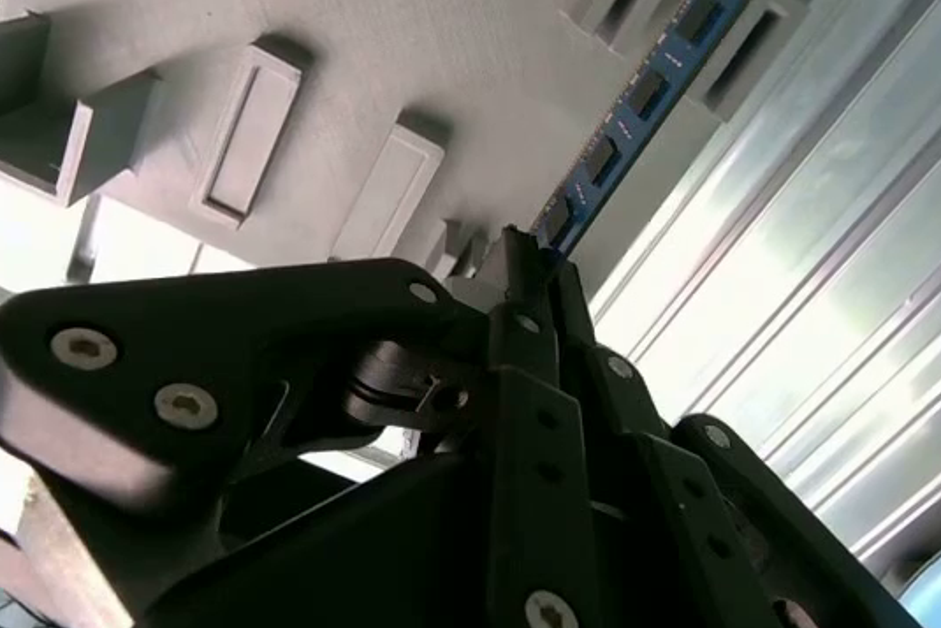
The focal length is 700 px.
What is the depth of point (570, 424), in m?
0.095
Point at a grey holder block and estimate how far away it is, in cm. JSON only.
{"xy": [268, 78], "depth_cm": 20.3}
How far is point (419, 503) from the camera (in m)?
0.079
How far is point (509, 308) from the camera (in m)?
0.122
